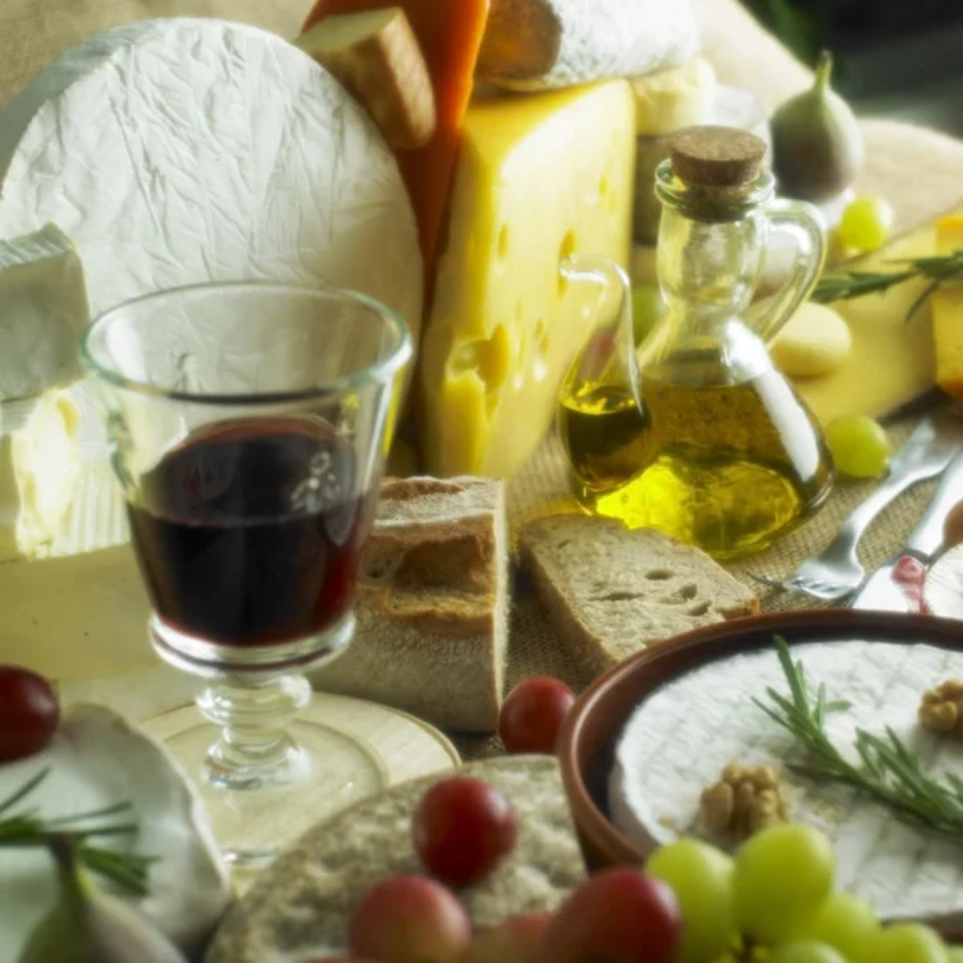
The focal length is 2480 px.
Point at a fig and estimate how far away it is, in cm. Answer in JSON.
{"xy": [816, 142], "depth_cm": 112.0}
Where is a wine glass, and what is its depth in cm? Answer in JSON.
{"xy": [254, 524], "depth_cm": 68.5}
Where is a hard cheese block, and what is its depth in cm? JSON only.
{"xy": [516, 270], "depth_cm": 91.3}
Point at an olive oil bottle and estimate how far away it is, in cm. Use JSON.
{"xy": [700, 369], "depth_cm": 86.9}
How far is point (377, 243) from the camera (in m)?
0.899
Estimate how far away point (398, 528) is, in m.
0.795
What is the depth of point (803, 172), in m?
1.129
